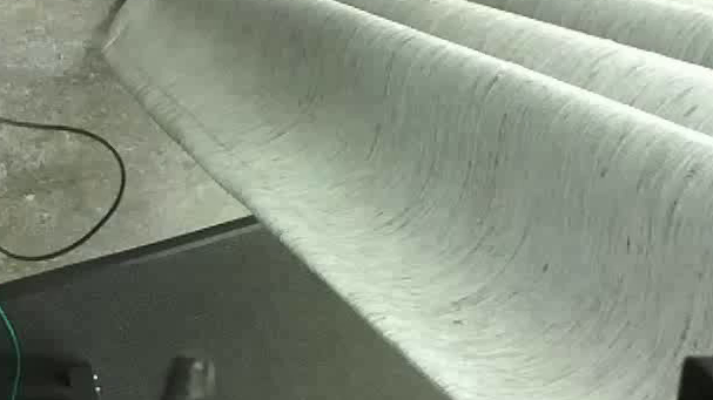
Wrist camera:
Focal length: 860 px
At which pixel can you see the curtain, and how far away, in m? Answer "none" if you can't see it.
(553, 239), 0.50 metres

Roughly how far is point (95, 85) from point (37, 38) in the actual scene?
roughly 0.15 metres

